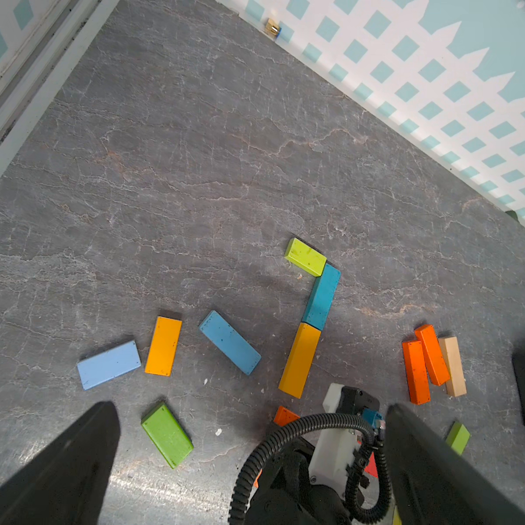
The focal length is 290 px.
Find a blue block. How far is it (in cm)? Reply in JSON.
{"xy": [220, 332], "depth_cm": 36.8}
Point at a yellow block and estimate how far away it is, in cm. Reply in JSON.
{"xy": [302, 354], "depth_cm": 40.4}
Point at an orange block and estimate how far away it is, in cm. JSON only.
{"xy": [435, 365], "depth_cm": 48.2}
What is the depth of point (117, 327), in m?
0.342
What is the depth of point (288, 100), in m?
0.483
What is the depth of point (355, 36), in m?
0.489
